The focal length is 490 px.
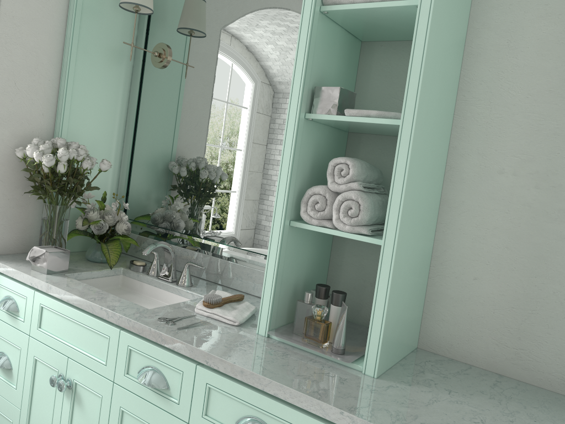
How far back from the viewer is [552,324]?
1.74 metres

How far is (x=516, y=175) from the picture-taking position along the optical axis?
5.96ft

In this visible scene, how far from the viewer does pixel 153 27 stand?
2.91 metres

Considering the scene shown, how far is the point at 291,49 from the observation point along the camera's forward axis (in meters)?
2.37

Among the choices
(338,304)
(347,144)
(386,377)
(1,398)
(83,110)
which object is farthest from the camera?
(83,110)

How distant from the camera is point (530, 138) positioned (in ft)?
5.89

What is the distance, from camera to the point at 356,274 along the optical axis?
2.15 meters

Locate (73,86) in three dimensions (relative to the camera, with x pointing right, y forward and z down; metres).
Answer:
(-1.14, 2.67, -0.57)

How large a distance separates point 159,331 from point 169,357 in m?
0.10

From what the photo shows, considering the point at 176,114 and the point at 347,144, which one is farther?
the point at 176,114

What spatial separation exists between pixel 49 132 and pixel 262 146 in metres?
1.19

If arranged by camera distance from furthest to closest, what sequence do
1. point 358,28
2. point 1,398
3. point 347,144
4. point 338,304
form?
point 1,398
point 347,144
point 358,28
point 338,304

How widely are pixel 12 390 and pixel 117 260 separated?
0.75 metres

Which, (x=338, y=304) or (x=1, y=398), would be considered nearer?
(x=338, y=304)

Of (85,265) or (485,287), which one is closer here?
(485,287)

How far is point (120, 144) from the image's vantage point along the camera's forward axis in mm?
2982

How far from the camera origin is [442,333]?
6.38 feet

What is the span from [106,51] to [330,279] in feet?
5.96

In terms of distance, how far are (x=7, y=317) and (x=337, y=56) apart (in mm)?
1958

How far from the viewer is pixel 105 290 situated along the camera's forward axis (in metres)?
2.55

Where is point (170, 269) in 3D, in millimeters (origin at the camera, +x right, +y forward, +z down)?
(-571, 2484, 398)

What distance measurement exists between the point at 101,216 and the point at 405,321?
169cm

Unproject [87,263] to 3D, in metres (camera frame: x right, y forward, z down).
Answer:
(-1.04, 2.60, 0.38)
